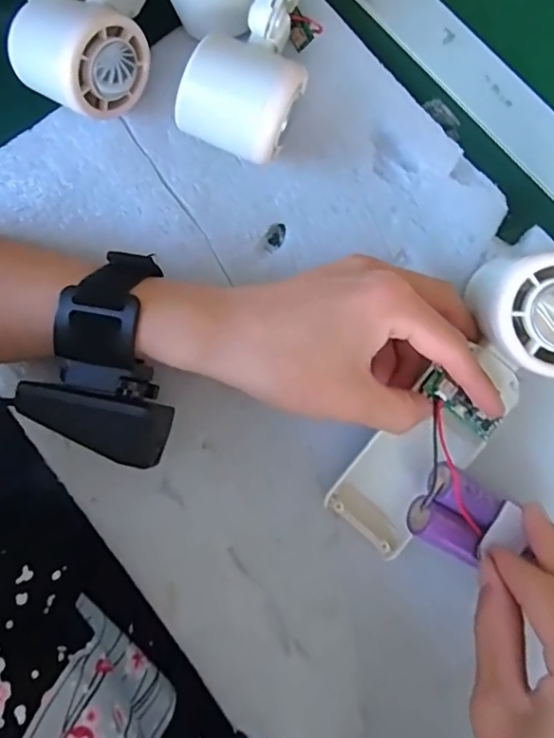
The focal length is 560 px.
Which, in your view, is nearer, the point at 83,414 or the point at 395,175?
the point at 83,414

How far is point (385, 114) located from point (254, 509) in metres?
0.228

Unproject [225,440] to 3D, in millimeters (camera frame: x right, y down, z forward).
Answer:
(-28, 30, 302)

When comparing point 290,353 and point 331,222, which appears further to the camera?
point 331,222

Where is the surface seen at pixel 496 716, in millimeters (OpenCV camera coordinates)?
(74, 112, 232)

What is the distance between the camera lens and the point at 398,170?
304 millimetres

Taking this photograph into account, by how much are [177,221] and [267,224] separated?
0.050 meters

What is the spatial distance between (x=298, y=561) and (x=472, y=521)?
0.085 metres

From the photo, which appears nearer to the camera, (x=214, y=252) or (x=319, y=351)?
(x=319, y=351)

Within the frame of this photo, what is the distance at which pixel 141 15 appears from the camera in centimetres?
28.0

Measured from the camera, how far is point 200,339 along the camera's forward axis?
0.766 ft

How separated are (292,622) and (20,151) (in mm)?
284

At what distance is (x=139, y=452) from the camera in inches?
10.58

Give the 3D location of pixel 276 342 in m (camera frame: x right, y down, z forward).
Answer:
(-0.001, -0.015, 0.236)

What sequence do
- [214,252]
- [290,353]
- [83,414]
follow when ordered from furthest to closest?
[214,252] > [83,414] > [290,353]

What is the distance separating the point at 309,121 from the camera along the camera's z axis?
0.985ft

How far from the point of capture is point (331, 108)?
301mm

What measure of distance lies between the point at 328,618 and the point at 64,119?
0.295m

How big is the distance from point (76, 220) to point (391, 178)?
17.9 centimetres

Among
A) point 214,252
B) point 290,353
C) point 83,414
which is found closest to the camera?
point 290,353

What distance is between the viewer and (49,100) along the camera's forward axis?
0.930 ft

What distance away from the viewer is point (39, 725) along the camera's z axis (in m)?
0.274

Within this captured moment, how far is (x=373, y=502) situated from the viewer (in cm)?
30.1
